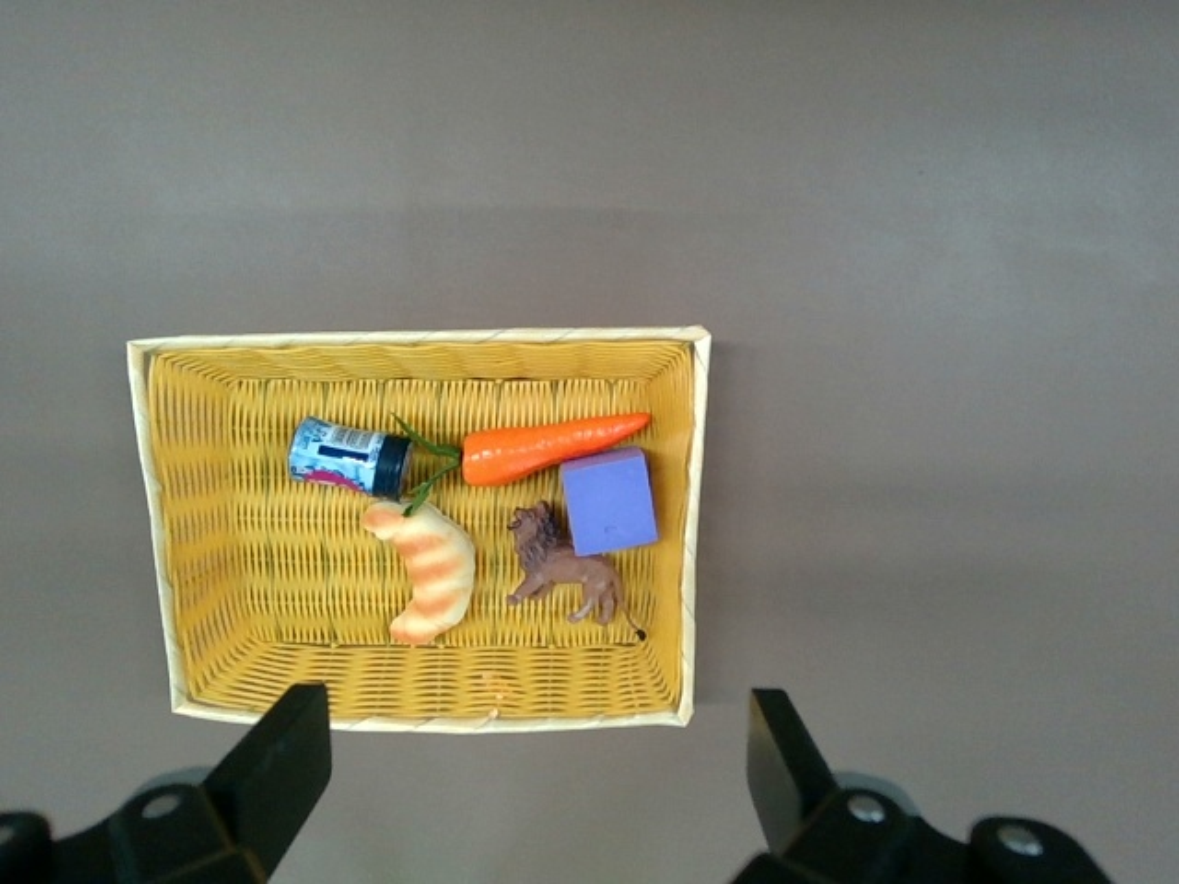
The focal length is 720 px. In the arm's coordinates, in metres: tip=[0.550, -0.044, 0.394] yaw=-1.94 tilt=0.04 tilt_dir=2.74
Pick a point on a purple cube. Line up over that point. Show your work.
Purple cube: pixel (608, 500)
Going straight down, the gripper lands at: (575, 447)
Offset right in the image ≈ 0.023 m
Offset up in the image ≈ -0.032 m
Image right, in the arm's axes = (cos(yaw), sin(yaw)) = (cos(-1.94), sin(-1.94)) = (-0.361, -0.933)
Image up, in the arm's axes = (-sin(yaw), cos(yaw)) = (0.933, -0.361)
Move = offset right * image right + offset up * image up = 0.023 * (-0.361, -0.933) + (-0.032) * (0.933, -0.361) = (-0.038, -0.010) m
New position = tip + move = (0.550, -0.044) + (-0.038, -0.010) = (0.512, -0.054) m
Length of the move = sqrt((-0.038)^2 + (-0.010)^2) = 0.039 m
Already lined up (within 0.02 m)? 0.039 >= 0.02, so no
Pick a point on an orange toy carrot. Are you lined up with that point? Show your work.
Orange toy carrot: pixel (553, 446)
Going straight down, the gripper lands at: (575, 447)
Offset right in the image ≈ -0.016 m
Offset up in the image ≈ 0.001 m
Image right, in the arm's axes = (cos(yaw), sin(yaw)) = (cos(-1.94), sin(-1.94)) = (-0.361, -0.933)
Image up, in the arm's axes = (-sin(yaw), cos(yaw)) = (0.933, -0.361)
Move = offset right * image right + offset up * image up = -0.016 * (-0.361, -0.933) + 0.001 * (0.933, -0.361) = (0.007, 0.015) m
New position = tip + move = (0.550, -0.044) + (0.007, 0.015) = (0.557, -0.029) m
Length of the move = sqrt(0.007^2 + 0.015^2) = 0.017 m
Lined up (within 0.02 m)? 0.017 < 0.02, so yes
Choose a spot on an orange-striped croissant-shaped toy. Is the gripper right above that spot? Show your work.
Orange-striped croissant-shaped toy: pixel (426, 571)
Going straight down, the gripper lands at: (575, 447)
Offset right in the image ≈ -0.111 m
Offset up in the image ≈ -0.089 m
Image right, in the arm's axes = (cos(yaw), sin(yaw)) = (cos(-1.94), sin(-1.94)) = (-0.361, -0.933)
Image up, in the arm's axes = (-sin(yaw), cos(yaw)) = (0.933, -0.361)
Move = offset right * image right + offset up * image up = -0.111 * (-0.361, -0.933) + (-0.089) * (0.933, -0.361) = (-0.043, 0.136) m
New position = tip + move = (0.550, -0.044) + (-0.043, 0.136) = (0.507, 0.092) m
Length of the move = sqrt((-0.043)^2 + 0.136^2) = 0.143 m
Lined up (within 0.02 m)? 0.143 >= 0.02, so no
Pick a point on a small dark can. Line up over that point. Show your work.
Small dark can: pixel (345, 455)
Going straight down, the gripper lands at: (575, 447)
Offset right in the image ≈ -0.162 m
Offset up in the image ≈ 0.000 m
Image right, in the arm's axes = (cos(yaw), sin(yaw)) = (cos(-1.94), sin(-1.94)) = (-0.361, -0.933)
Image up, in the arm's axes = (-sin(yaw), cos(yaw)) = (0.933, -0.361)
Move = offset right * image right + offset up * image up = -0.162 * (-0.361, -0.933) + 0.000 * (0.933, -0.361) = (0.058, 0.151) m
New position = tip + move = (0.550, -0.044) + (0.058, 0.151) = (0.608, 0.107) m
Length of the move = sqrt(0.058^2 + 0.151^2) = 0.162 m
Already lined up (within 0.02 m)? 0.162 >= 0.02, so no
